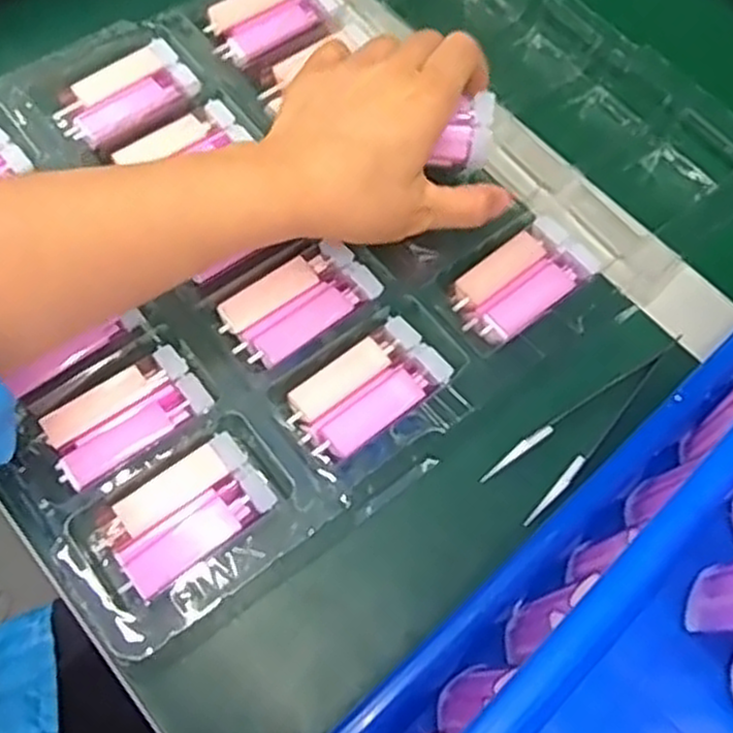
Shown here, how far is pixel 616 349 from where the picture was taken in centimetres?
39.4

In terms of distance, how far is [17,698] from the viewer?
408mm

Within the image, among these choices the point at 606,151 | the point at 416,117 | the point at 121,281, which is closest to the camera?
the point at 121,281

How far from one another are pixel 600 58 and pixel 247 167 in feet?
0.831

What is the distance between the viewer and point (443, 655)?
0.300m

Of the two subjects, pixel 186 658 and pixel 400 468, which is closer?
pixel 186 658

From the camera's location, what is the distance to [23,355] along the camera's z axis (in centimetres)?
28.4

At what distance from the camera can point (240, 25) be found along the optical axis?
0.442m

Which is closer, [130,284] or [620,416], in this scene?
[130,284]

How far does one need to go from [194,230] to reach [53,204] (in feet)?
0.173

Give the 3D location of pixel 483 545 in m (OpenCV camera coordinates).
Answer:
(0.051, 0.078, 0.347)

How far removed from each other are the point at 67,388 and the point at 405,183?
0.172m

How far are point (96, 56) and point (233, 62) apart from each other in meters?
0.075

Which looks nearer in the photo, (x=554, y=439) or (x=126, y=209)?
(x=126, y=209)

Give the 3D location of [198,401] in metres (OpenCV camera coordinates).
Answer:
(-0.074, 0.015, 0.341)

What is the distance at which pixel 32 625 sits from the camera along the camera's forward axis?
47.1cm

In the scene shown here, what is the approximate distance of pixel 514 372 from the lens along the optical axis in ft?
1.184

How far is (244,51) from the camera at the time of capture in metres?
0.439

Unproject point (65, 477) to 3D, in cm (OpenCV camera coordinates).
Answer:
(-12.6, 4.7, 32.1)

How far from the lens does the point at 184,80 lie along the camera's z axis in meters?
0.419

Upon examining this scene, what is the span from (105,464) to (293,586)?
9.5 cm

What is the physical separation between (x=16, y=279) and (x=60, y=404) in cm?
8.6

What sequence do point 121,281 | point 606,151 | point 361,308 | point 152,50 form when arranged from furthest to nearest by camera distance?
point 606,151, point 152,50, point 361,308, point 121,281
